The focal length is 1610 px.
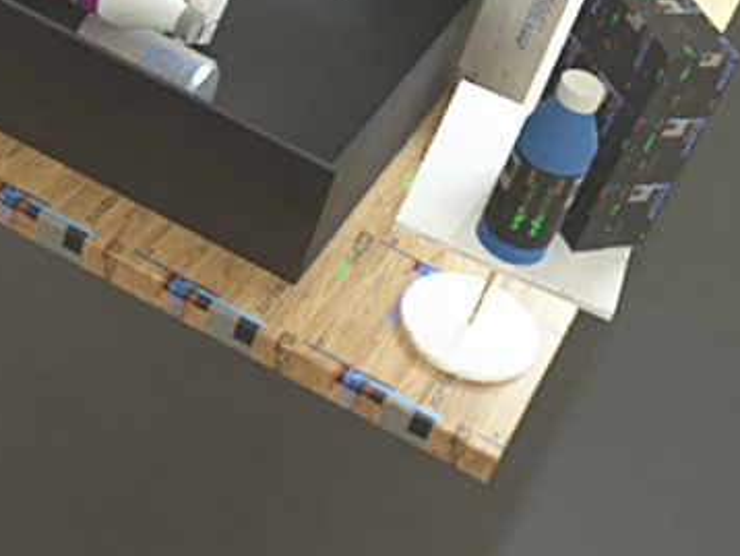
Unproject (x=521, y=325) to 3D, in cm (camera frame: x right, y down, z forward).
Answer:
(12.5, 3.9, 131.8)

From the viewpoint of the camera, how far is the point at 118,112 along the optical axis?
49.51 inches

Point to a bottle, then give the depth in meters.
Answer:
(542,172), 1.082 meters

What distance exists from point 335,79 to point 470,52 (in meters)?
0.128

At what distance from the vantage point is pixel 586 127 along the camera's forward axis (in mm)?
1070

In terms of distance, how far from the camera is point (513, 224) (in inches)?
43.85

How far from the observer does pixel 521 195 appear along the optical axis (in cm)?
109.8

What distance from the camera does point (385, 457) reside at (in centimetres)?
229.0

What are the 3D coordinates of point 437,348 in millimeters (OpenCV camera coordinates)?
(53, 55, 1268)

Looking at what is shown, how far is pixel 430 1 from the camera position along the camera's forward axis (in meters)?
1.659

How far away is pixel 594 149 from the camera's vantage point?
108.5cm

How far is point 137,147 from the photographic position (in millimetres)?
1270
